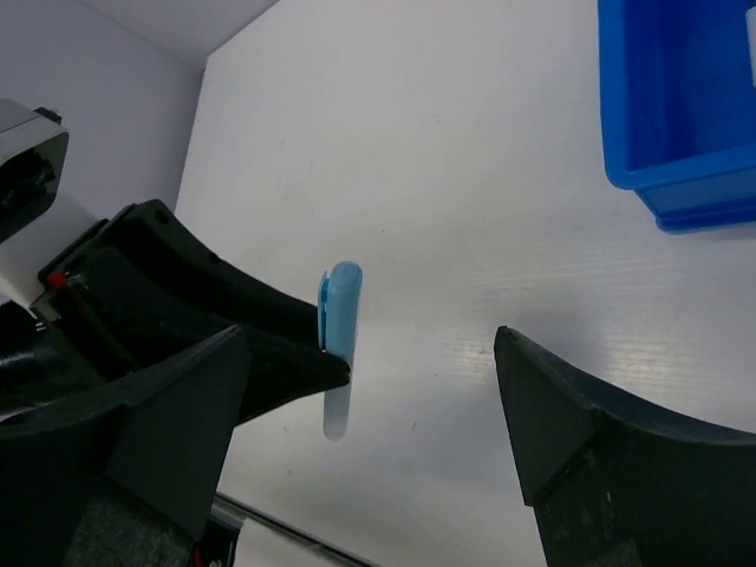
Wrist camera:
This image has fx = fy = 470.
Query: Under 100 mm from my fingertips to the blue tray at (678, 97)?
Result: no
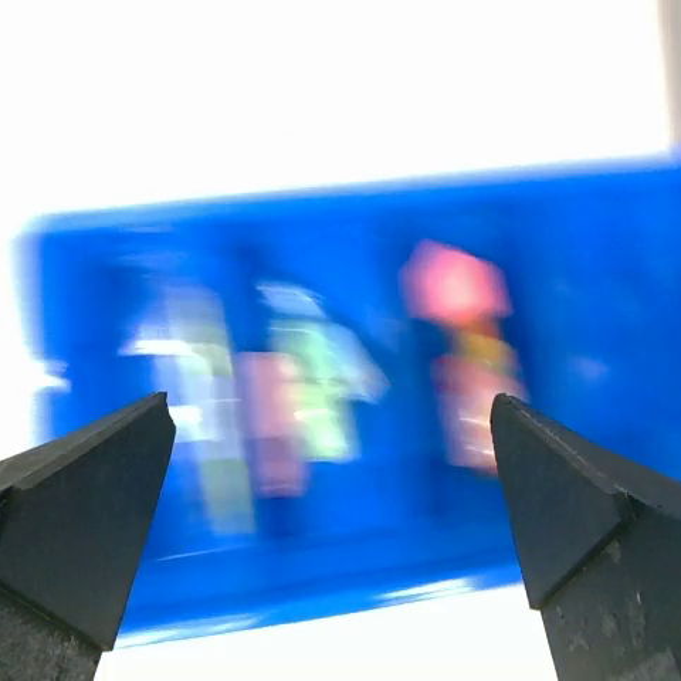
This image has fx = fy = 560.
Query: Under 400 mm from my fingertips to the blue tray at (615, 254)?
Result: yes
